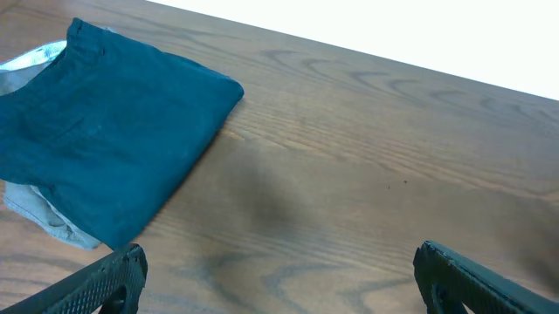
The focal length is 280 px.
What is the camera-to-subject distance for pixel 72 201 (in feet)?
1.04

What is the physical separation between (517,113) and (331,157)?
20.78 inches

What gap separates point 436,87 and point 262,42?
0.42 meters

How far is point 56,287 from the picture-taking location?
64 mm

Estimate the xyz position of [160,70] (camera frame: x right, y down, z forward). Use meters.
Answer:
(-0.187, -0.135, 0.433)

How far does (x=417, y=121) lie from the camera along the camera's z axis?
590 millimetres

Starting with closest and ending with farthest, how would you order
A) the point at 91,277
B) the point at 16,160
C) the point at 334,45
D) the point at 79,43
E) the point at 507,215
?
1. the point at 91,277
2. the point at 16,160
3. the point at 79,43
4. the point at 507,215
5. the point at 334,45

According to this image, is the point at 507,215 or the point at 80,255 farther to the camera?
the point at 507,215

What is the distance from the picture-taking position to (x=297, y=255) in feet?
1.27

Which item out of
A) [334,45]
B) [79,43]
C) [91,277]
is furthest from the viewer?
[334,45]

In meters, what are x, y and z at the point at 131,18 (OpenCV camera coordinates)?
(-0.324, -0.300, 0.605)

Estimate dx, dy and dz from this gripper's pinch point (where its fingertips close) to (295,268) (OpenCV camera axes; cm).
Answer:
(1.9, 11.4, 28.2)

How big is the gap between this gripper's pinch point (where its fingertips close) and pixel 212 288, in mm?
293

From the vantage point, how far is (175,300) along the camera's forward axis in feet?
1.08

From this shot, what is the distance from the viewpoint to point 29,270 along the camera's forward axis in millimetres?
320

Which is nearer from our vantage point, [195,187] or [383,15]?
[195,187]

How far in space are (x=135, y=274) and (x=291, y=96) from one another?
501mm

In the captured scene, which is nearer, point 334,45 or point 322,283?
point 322,283

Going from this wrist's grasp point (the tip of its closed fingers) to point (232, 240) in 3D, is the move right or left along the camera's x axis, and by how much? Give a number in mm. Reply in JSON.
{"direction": "left", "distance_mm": 66}

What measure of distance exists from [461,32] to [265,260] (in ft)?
2.15

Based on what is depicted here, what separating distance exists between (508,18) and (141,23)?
0.79m

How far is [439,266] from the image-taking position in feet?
0.27

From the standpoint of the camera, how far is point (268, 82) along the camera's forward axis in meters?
0.57

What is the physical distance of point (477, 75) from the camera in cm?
72.1

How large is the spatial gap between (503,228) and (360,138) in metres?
0.28

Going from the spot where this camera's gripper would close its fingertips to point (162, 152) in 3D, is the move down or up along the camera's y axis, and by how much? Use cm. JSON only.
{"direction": "up", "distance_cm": 4.1}

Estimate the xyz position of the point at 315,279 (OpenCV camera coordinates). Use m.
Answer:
(0.045, 0.162, 0.374)
